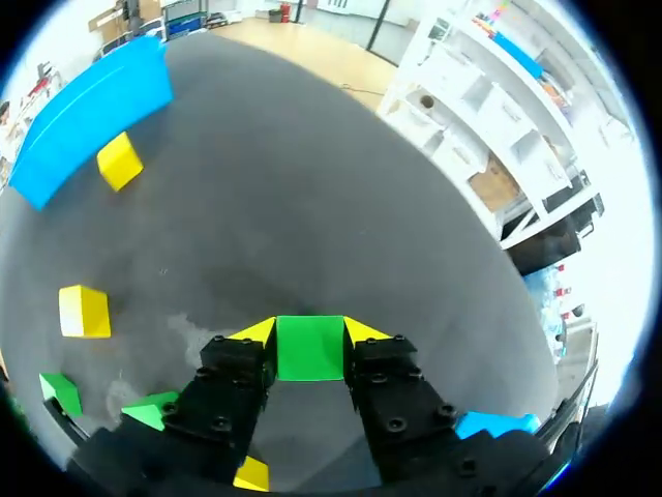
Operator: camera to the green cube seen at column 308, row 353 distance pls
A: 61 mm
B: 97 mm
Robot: B
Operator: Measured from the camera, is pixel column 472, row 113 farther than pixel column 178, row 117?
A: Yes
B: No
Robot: A
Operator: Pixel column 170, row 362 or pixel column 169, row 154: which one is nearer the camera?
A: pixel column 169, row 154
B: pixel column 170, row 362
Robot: B
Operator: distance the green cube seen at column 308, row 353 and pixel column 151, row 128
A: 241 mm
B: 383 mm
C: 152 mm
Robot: A
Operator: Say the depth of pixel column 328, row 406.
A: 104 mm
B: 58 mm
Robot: A
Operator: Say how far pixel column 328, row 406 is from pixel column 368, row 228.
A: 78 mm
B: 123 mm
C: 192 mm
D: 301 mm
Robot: B
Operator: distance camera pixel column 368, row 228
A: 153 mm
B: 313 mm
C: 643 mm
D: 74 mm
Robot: A
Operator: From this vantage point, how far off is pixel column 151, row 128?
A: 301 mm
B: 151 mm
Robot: B
